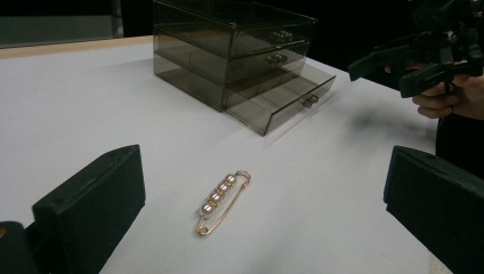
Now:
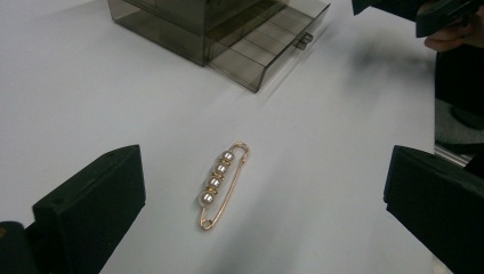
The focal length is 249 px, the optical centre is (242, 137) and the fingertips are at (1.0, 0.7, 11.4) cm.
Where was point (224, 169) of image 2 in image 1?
[226, 188]
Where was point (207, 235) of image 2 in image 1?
[202, 241]
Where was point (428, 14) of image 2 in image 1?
[409, 78]
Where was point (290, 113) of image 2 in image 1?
[292, 155]
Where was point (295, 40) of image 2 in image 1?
[301, 98]
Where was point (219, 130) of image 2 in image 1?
[226, 160]
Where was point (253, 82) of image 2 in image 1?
[262, 127]
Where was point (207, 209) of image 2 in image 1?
[205, 219]
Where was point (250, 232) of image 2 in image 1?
[242, 244]
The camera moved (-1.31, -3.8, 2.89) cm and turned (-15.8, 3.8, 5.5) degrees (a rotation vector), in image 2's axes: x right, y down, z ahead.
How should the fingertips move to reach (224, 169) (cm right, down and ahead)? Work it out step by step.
Match in image 1: (226, 188)
Lens distortion: small
Without the rotation = (226, 188) rotated by (15.8, -3.8, -5.5) degrees = (211, 121)
Shift in y = 121 − 169 = -48 px
Pixels from centre = 121 − 137 = -16 px
Depth = (focal length × move down − pixels from centre × move ahead) ÷ shift = (249 × (-3.8) − (-16) × 2.89) ÷ (-48) = (-946.2 − (-46.24)) ÷ (-48) = -899.96 ÷ (-48) = 18.7 cm
Right of the camera = (x − centre x) × depth ÷ focal length = (224 − 242) × 18.7 ÷ 249 = -1.4 cm
Down from the camera = (y − centre y) × depth ÷ focal length = (169 − 137) × 18.7 ÷ 249 = 2.4 cm
From the fingertips = (right, down, depth) − fingertips = (-1.4, 2.4, 18.7) − (1.0, 0.7, 11.4) = (-2.4, 1.7, 7.3) cm
Is that point where the fingertips would close? no
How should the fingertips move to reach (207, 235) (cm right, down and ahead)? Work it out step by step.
Match in image 1: (202, 241)
Lens distortion: small
Without the rotation = (202, 241) rotated by (15.8, -3.8, -5.5) degrees = (195, 172)
Shift in y = 172 − 235 = -63 px
Pixels from centre = 172 − 137 = 35 px
Depth = (focal length × move down − pixels from centre × move ahead) ÷ shift = (249 × (-3.8) − 35 × 2.89) ÷ (-63) = (-946.2 − 101.15) ÷ (-63) = -1047.35 ÷ (-63) = 16.6 cm
Right of the camera = (x − centre x) × depth ÷ focal length = (207 − 242) × 16.6 ÷ 249 = -2.3 cm
Down from the camera = (y − centre y) × depth ÷ focal length = (235 − 137) × 16.6 ÷ 249 = 6.5 cm
From the fingertips = (right, down, depth) − fingertips = (-2.3, 6.5, 16.6) − (1.0, 0.7, 11.4) = (-3.3, 5.8, 5.2) cm
Is that point where the fingertips would close? no
